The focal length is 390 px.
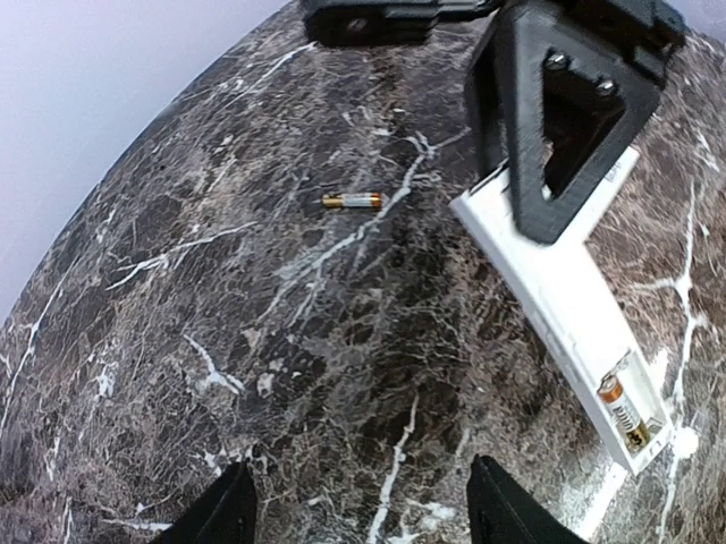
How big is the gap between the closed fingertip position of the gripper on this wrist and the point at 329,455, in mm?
134

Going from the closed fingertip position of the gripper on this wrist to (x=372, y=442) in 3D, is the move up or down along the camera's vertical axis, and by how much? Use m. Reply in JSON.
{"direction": "down", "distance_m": 0.044}

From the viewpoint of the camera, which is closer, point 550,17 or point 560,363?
point 550,17

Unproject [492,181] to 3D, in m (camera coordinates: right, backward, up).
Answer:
(0.046, -0.122, 0.030)

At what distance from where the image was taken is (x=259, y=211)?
0.314 metres

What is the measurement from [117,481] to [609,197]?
43.0 cm

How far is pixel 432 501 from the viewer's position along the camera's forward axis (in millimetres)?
188

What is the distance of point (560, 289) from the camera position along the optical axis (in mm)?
122

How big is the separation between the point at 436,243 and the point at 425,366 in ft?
0.278

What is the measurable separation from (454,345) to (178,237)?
9.94 inches

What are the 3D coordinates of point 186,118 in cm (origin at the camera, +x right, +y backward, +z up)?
(-20.3, -42.0, 18.9)

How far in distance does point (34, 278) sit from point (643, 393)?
0.585 meters

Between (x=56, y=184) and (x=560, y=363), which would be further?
(x=56, y=184)

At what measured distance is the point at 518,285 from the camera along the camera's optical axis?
0.422 ft

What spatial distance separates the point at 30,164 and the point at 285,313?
1.320 ft

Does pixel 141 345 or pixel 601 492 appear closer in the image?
pixel 601 492

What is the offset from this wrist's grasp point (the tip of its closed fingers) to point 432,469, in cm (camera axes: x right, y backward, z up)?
(4.2, -10.4, -5.6)

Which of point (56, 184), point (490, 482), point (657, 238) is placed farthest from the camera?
point (56, 184)

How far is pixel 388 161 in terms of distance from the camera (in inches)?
11.95

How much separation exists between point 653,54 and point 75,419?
45.1cm

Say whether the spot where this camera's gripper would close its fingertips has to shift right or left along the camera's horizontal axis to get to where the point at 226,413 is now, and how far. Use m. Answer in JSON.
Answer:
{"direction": "left", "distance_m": 0.088}

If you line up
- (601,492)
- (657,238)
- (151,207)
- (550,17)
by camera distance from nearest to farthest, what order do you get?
(550,17)
(601,492)
(657,238)
(151,207)

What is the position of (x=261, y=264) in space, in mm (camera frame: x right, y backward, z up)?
(-69, -289, 7)

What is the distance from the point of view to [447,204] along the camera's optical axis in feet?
0.890

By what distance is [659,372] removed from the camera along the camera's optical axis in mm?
181

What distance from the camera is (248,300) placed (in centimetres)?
27.7

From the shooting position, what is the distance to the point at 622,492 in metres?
0.159
